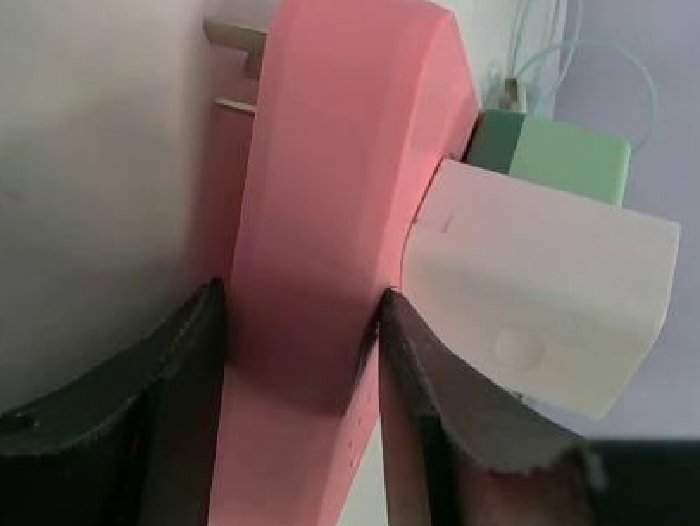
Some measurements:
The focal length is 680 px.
(1) Which is closer to where the photo was taken from, point (331, 250) or point (25, 128)?
Solution: Point (25, 128).
(2) Which is closer to where the photo was taken from, point (323, 228) or point (612, 366)?
Solution: Point (323, 228).
(3) How far is point (202, 16) from where the picture was taken? No need to be exact.
Solution: 135 millimetres.
(4) Check whether the distance from the camera to point (152, 73) exceeds 90 millimetres.
Solution: Yes.
(5) How far from the camera would you say point (311, 290) is? No need to be exact.
Solution: 130 millimetres.
